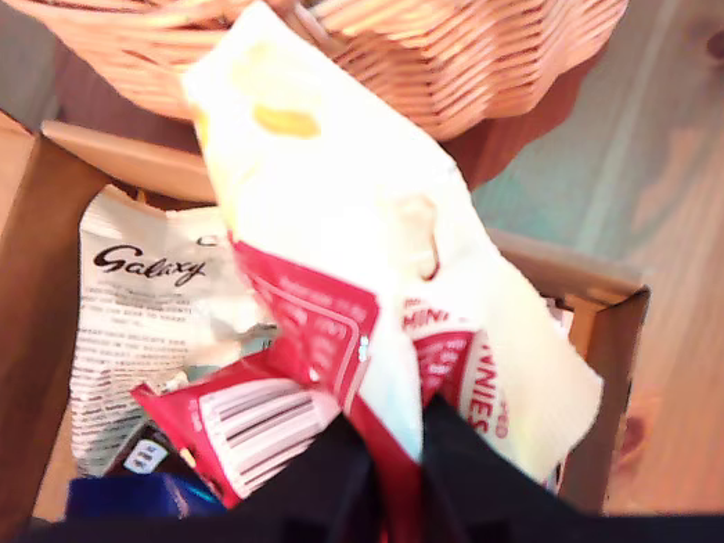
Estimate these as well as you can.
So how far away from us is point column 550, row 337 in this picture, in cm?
Looks like 12.1 centimeters.

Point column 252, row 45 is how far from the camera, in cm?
I'd estimate 11.9 centimeters.

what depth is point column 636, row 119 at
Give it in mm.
The depth is 242 millimeters.

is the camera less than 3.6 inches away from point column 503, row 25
No.

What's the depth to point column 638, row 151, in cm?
24.0 centimeters.

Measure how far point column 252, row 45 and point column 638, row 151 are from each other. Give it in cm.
Approximately 17.6 centimeters.

